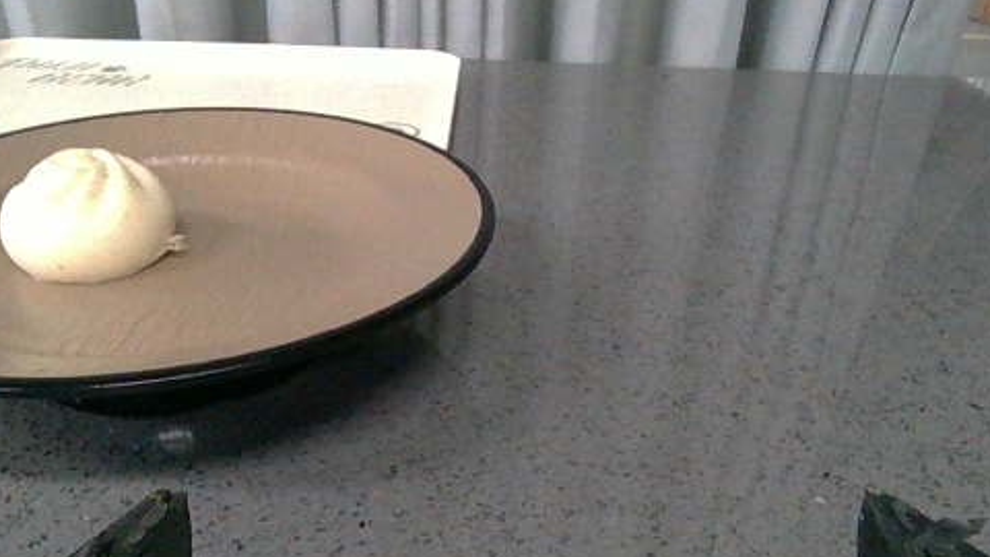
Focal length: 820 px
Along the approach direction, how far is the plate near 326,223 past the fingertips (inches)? 8.9 in or so.
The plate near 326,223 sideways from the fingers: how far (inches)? Roughly 2.1 in left for the plate near 326,223.
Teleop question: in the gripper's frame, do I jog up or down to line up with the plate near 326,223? It's down in the gripper's frame.
